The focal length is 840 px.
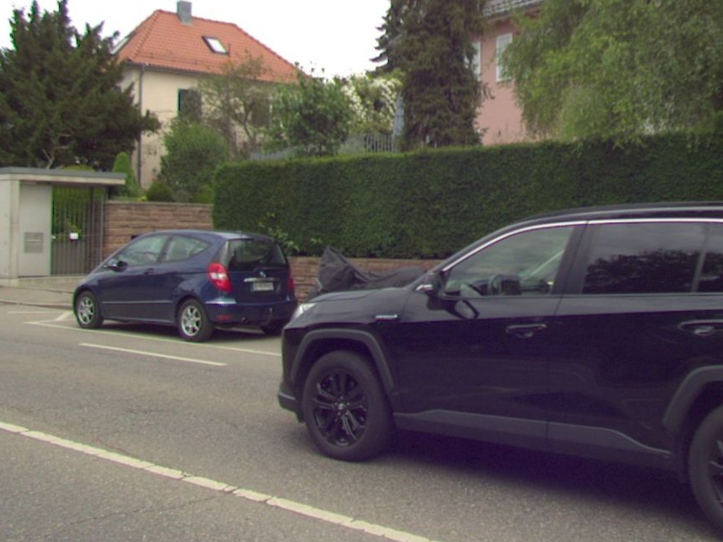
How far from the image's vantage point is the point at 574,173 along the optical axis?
12.2m

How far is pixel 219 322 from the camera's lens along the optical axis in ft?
39.2

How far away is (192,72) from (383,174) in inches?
1003

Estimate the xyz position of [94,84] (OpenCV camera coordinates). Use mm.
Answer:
(-10249, -7059, 33106)

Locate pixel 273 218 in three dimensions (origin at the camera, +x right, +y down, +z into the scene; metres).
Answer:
(-1.65, -0.99, 16.27)

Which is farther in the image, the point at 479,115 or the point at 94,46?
the point at 94,46

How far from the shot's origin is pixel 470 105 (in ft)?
55.7

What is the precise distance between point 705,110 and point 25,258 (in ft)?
59.5

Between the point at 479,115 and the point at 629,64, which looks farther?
the point at 479,115

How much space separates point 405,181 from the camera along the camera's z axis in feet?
46.4

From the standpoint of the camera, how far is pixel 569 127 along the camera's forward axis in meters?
12.2

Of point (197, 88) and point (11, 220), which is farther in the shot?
point (197, 88)

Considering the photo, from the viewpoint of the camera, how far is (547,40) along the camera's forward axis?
15.2 metres

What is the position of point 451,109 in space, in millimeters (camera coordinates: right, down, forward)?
(1882, -3272, 17187)

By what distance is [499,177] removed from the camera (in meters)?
13.0

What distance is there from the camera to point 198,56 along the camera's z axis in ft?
129

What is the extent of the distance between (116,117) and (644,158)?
83.4ft

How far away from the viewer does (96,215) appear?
24732mm

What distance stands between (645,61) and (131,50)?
30865 millimetres

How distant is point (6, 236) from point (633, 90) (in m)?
17.2

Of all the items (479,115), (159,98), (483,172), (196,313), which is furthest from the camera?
(159,98)

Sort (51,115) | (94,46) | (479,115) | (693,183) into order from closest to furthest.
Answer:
1. (693,183)
2. (479,115)
3. (51,115)
4. (94,46)

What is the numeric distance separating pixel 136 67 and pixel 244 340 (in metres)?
26.4
